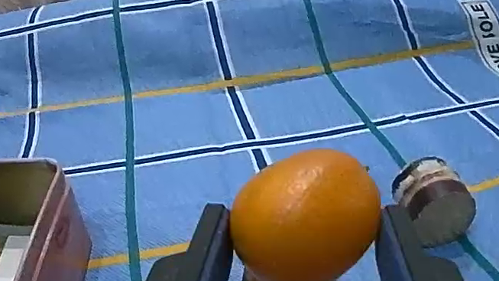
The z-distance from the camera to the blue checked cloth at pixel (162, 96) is 34.3 cm.
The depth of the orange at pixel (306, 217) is 10.6 cm.
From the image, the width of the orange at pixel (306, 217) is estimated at 3.8 cm.
